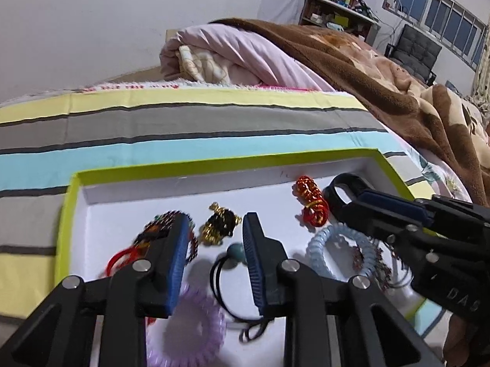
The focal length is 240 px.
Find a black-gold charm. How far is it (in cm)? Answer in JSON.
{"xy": [221, 225], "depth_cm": 15.2}
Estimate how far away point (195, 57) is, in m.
0.538
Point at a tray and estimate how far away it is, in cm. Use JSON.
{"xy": [109, 206], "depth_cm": 15.7}
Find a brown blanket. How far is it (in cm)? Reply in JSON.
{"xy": [397, 109], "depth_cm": 50.3}
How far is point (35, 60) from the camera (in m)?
0.760
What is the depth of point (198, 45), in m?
0.535
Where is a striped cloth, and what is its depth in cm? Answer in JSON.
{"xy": [262, 122], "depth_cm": 26.1}
